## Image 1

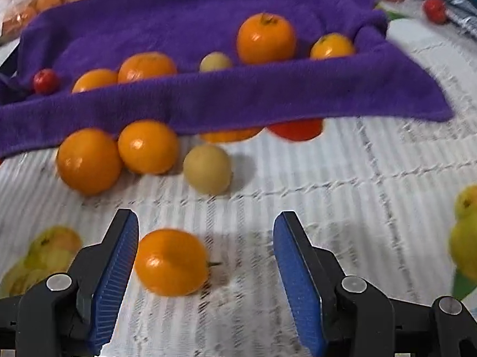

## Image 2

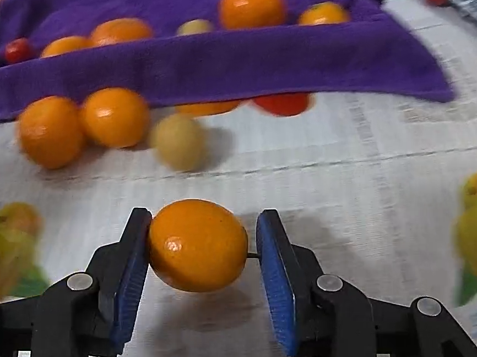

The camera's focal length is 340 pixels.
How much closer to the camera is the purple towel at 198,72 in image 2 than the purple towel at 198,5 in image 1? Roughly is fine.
0.17 m
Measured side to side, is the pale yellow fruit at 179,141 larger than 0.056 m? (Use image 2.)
no
